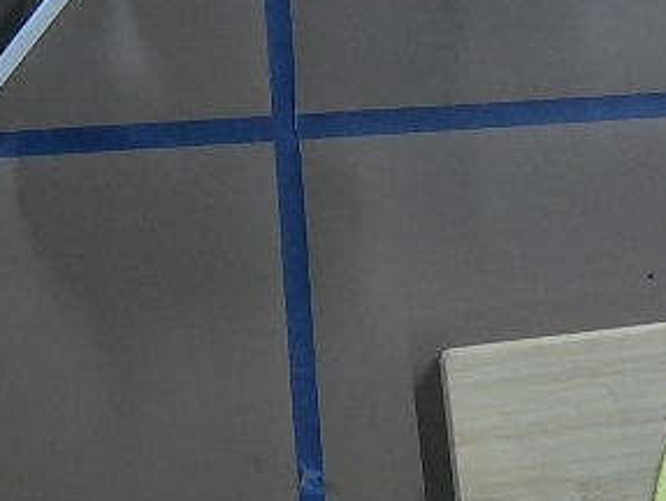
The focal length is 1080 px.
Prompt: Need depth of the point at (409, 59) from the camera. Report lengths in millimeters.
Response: 423 mm

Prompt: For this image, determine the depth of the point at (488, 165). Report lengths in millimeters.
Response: 418 mm

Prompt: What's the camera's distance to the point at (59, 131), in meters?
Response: 0.429 m

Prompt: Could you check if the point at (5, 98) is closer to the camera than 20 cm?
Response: no

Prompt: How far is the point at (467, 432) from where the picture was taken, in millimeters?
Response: 400 mm

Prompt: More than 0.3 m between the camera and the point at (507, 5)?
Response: yes

